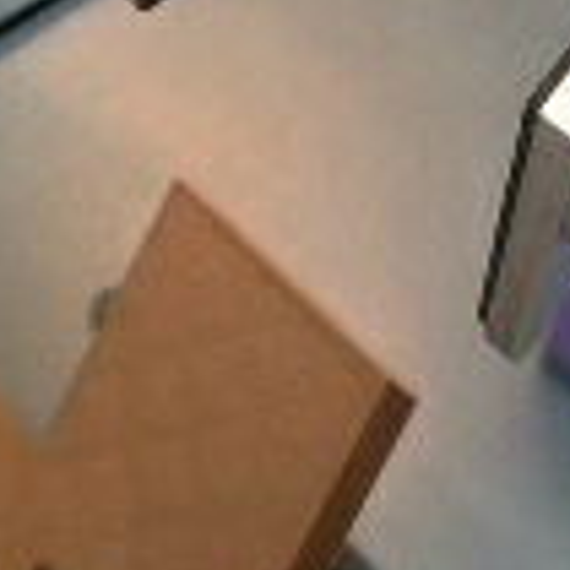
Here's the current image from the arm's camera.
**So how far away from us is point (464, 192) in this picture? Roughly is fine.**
Roughly 339 mm

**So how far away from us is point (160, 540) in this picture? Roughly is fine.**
Roughly 178 mm

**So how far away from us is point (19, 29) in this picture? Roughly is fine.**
Roughly 361 mm

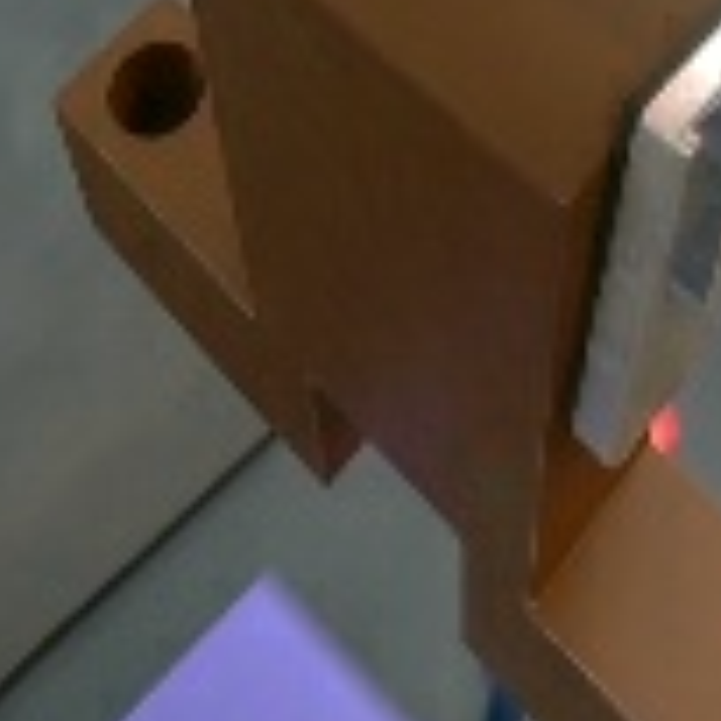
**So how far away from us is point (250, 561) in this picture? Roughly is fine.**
Roughly 503 mm

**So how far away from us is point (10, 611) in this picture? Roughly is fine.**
Roughly 457 mm

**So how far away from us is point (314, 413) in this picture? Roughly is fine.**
Roughly 204 mm

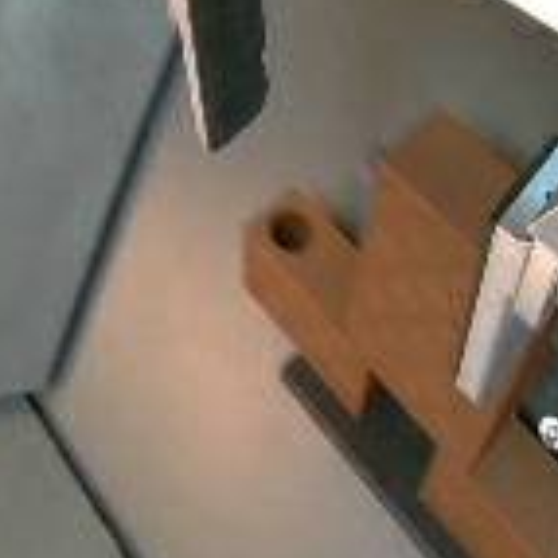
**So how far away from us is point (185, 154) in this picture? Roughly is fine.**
Roughly 345 mm

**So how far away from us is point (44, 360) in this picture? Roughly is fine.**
Roughly 388 mm

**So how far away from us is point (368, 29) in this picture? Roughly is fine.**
Roughly 287 mm

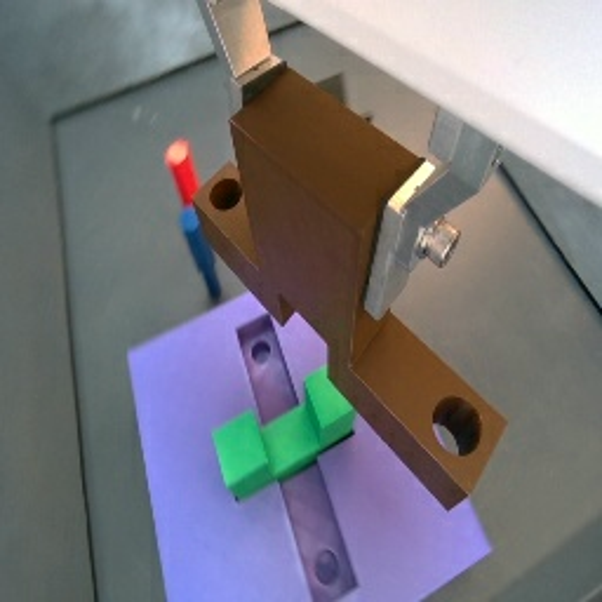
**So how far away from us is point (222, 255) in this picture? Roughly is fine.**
Roughly 250 mm

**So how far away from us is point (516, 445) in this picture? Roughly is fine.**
Roughly 345 mm

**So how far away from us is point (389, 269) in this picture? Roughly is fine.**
Roughly 131 mm

